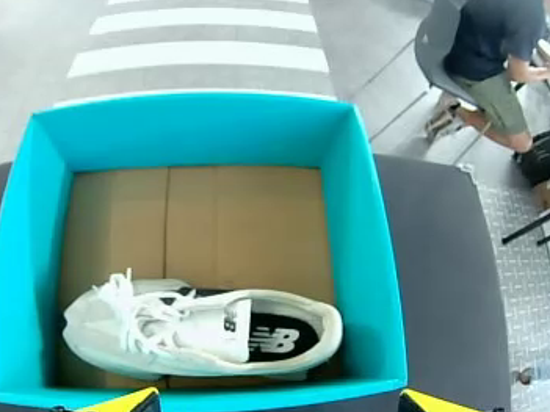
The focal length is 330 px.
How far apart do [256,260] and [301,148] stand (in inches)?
6.23

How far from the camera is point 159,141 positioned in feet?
1.271

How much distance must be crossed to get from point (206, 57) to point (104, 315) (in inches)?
67.73

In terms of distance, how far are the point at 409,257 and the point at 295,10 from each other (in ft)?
7.293

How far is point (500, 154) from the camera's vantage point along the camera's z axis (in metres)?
1.830

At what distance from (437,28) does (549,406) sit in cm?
198.0

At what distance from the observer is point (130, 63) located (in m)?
1.618

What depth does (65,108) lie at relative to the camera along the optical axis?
30.2 centimetres

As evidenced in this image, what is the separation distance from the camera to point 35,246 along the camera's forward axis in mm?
296

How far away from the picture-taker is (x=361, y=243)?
0.339m

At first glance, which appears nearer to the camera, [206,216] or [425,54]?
[206,216]

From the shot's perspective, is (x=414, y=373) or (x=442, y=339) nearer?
(x=414, y=373)

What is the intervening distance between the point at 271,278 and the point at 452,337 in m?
0.283

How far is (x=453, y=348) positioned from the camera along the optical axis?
15.67 inches

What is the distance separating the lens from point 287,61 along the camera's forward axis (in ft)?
5.821

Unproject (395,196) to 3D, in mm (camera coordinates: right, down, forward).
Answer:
(186, -20, 491)

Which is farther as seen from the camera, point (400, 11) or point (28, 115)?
point (400, 11)

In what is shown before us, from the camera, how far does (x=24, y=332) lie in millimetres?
246

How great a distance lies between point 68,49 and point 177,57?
78.4 cm

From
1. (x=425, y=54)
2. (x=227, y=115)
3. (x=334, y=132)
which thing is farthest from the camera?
(x=425, y=54)

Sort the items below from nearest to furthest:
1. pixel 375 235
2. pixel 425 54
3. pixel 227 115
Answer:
pixel 375 235 < pixel 227 115 < pixel 425 54

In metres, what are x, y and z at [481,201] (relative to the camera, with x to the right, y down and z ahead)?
(1.146, -0.081, 1.595)

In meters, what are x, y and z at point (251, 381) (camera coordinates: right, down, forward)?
(-0.027, 0.195, 0.332)
